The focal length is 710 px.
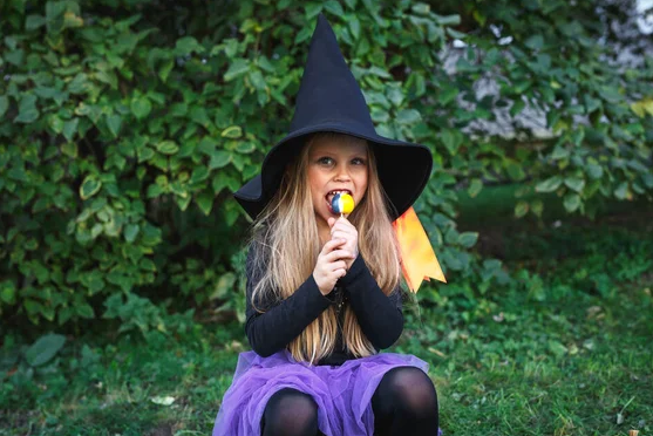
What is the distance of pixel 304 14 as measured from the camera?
3.48 m

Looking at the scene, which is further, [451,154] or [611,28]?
[611,28]

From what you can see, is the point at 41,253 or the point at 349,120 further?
the point at 41,253

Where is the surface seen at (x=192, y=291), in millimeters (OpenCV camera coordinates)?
(-809, 444, 4328)

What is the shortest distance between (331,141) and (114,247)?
197 cm

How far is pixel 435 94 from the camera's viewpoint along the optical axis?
12.4ft

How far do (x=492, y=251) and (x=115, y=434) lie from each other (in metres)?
3.40

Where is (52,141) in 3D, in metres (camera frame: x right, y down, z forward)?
(-1.43, -0.40, 3.73)

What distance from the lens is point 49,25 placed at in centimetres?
332

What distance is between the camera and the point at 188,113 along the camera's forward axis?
11.4ft

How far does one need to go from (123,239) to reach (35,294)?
1.73 ft

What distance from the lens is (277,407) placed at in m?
1.75

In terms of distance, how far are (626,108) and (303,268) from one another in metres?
2.60

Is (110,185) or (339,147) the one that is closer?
(339,147)

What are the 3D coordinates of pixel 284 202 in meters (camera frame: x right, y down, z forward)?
(-0.13, -0.05, 2.19)

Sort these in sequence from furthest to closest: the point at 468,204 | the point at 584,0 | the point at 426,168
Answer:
the point at 468,204
the point at 584,0
the point at 426,168

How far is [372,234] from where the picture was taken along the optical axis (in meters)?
2.18

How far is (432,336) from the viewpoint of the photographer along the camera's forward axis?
145 inches

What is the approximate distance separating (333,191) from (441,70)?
6.62 ft

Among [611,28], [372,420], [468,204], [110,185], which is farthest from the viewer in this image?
[468,204]

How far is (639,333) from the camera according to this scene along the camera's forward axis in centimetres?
357

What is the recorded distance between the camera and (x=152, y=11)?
4225 millimetres

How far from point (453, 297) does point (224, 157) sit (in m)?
1.59
